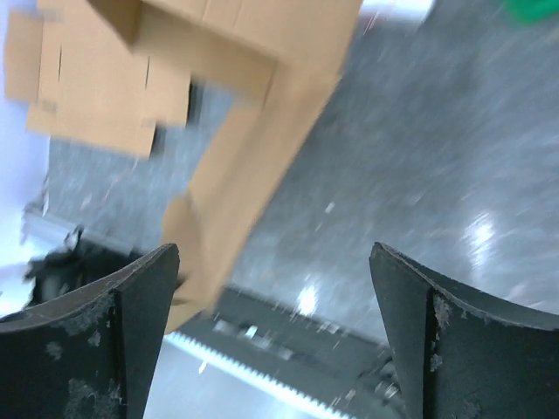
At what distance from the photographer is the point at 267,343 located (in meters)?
0.493

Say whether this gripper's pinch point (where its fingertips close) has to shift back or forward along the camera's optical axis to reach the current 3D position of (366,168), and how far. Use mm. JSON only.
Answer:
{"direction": "forward", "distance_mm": 269}

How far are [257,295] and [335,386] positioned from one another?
0.160m

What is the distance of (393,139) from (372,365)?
28.0 cm

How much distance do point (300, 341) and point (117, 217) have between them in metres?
0.404

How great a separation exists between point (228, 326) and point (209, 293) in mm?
297

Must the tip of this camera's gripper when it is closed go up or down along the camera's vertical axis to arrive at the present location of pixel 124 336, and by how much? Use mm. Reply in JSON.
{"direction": "down", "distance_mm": 18}

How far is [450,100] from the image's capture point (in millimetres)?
373

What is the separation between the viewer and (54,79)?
69.2 cm

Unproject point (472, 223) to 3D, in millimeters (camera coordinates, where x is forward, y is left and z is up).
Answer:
(370, -213, -15)

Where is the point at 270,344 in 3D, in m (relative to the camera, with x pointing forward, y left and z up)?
(0.491, 0.011, -0.194)

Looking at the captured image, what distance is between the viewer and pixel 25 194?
0.773 m

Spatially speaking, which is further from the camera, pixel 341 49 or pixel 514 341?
pixel 341 49

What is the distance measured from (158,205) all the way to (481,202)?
474mm

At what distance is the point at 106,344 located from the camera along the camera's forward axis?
0.087m

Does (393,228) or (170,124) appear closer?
(393,228)

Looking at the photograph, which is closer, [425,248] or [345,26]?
[345,26]

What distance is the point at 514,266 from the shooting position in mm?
354

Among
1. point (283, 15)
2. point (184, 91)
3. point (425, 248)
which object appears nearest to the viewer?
point (283, 15)

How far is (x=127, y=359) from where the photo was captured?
0.327 feet

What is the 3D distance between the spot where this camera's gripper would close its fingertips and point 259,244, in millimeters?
346

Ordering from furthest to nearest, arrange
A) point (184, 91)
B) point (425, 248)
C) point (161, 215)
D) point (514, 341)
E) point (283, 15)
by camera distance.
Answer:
point (161, 215) → point (184, 91) → point (425, 248) → point (283, 15) → point (514, 341)

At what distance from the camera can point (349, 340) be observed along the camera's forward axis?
0.438 metres

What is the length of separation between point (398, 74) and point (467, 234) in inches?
7.80

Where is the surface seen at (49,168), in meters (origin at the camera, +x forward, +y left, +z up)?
(0.723, 0.489, 0.088)

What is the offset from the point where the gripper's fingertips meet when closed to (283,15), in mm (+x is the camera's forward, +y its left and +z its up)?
(70, -6, 144)

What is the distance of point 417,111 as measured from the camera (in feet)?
1.277
